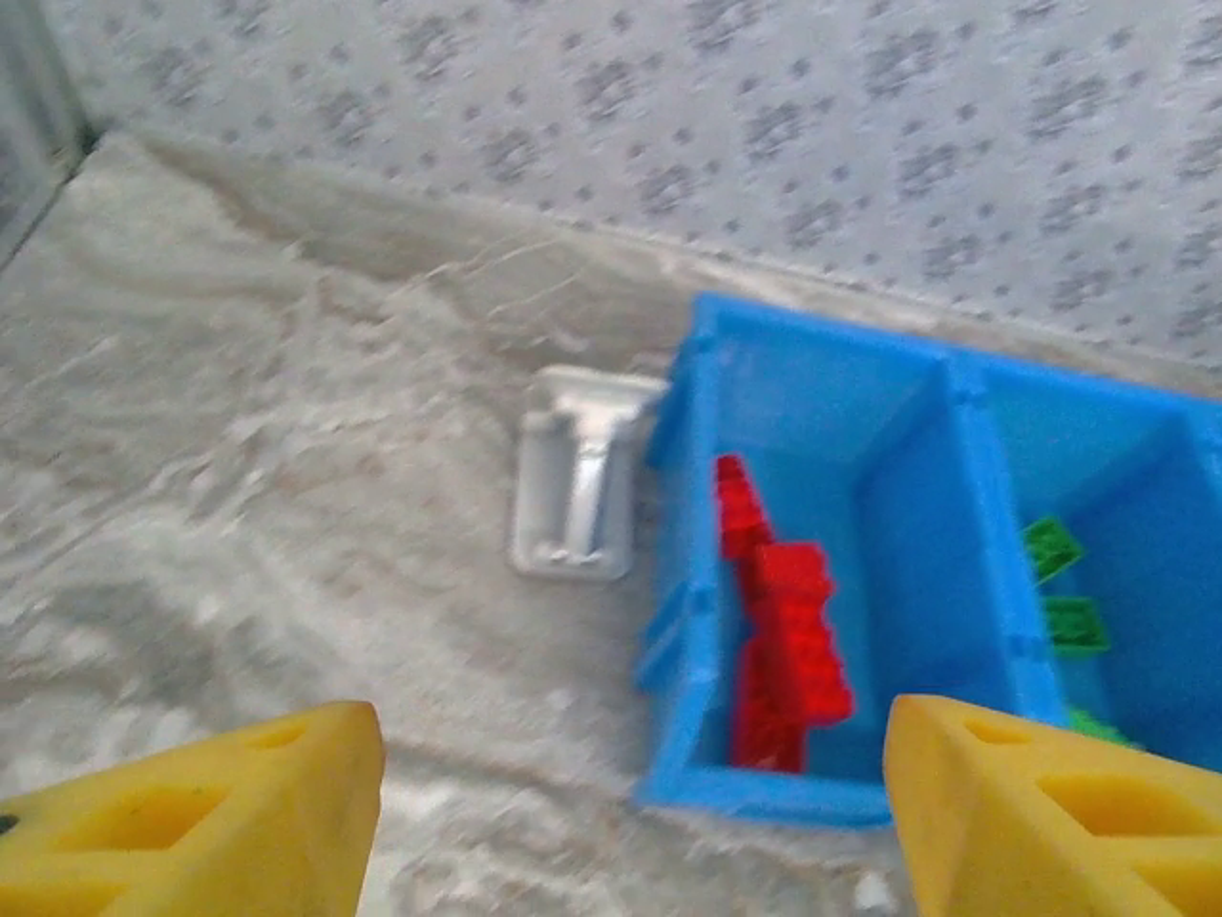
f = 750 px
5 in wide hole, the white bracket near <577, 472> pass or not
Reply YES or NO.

YES

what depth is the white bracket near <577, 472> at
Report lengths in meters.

0.387 m

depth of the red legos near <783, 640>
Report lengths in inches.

14.6 in

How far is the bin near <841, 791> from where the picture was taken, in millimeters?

327 mm

